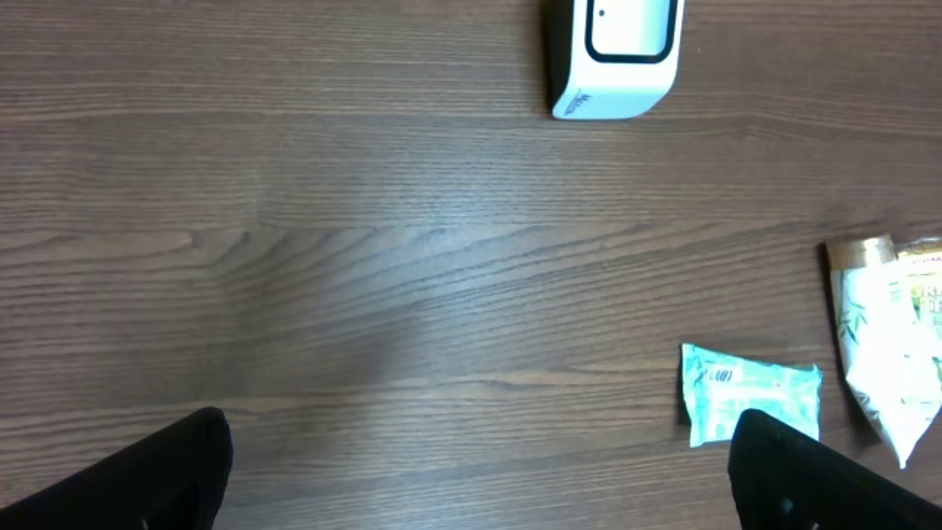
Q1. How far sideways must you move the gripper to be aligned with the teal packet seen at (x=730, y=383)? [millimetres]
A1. 221 mm right

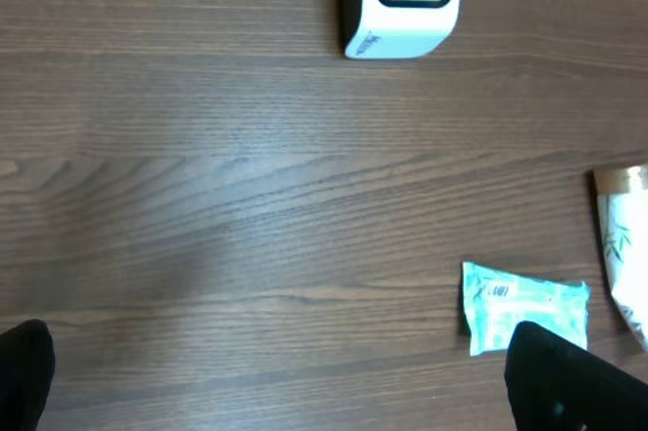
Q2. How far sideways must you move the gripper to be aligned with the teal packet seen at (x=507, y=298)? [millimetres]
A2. 221 mm right

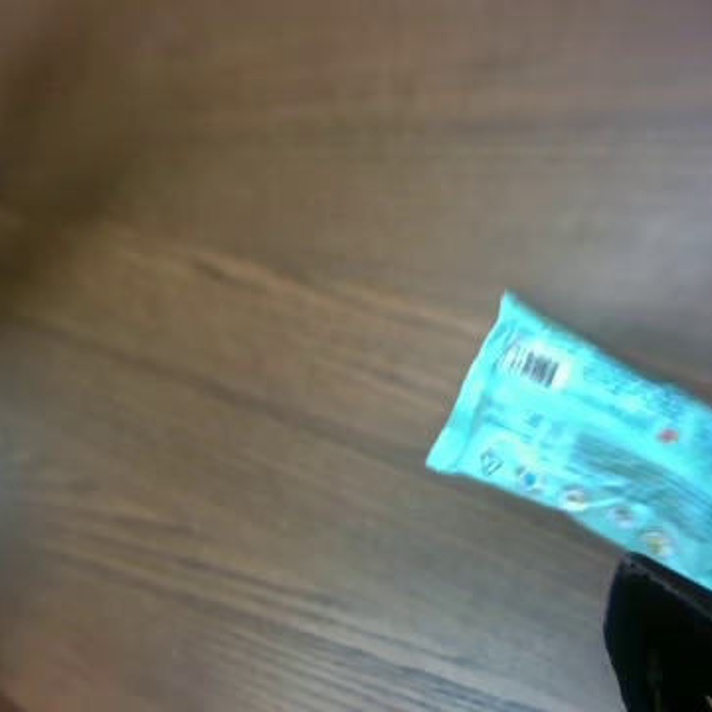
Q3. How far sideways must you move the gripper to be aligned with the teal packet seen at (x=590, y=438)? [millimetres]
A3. 122 mm right

